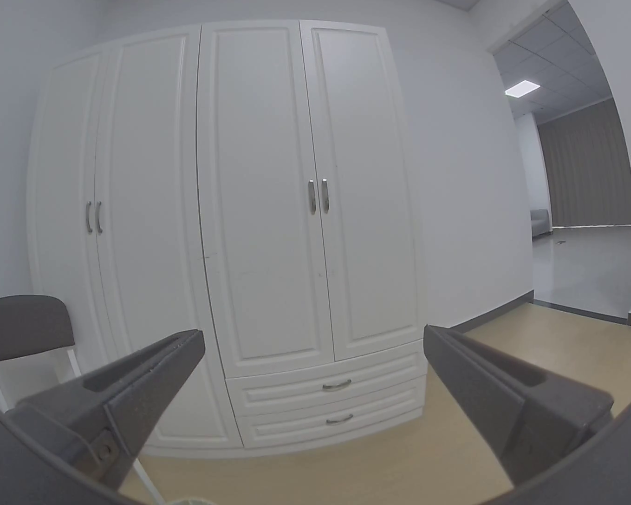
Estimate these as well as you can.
Give me the depth of the spot at <186, 323>. Report lengths in cm.
75.1 cm
Depth reading at the spot at <224, 358>, in cm?
79.2 cm
How far is the spot at <291, 73> from where the picture was taken, in cm?
72.1 cm
What's the distance to the spot at <343, 62> from the camera position, in cm?
75.1 cm
Please tell me the depth of the spot at <121, 67> as seen from the camera. Report lengths in cm.
58.3 cm
The spot at <247, 380> and the spot at <203, 96>: which is further from the camera?
The spot at <247, 380>
Between the spot at <291, 73> and the spot at <186, 323>, what's the distance, in cm?
95.5 cm
